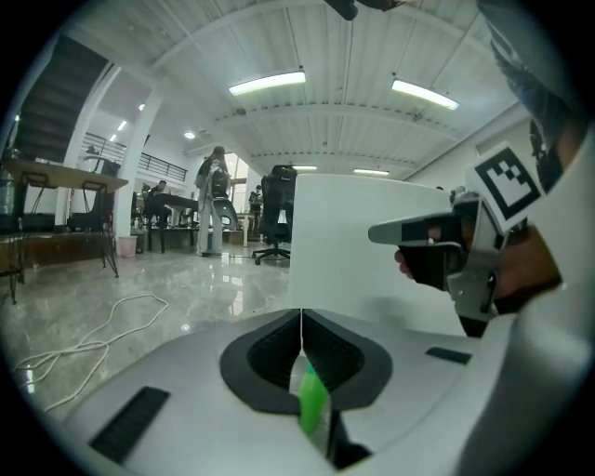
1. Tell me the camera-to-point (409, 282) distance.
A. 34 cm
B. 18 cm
A
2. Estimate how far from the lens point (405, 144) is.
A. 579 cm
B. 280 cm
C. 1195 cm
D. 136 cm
B
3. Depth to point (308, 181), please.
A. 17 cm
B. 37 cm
B
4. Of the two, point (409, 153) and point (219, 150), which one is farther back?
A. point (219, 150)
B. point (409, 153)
B
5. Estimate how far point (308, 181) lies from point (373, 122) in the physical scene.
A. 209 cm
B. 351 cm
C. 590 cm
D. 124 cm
B
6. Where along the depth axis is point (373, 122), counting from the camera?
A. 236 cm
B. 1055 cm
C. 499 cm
A
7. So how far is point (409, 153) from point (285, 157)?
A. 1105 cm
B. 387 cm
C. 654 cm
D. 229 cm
B
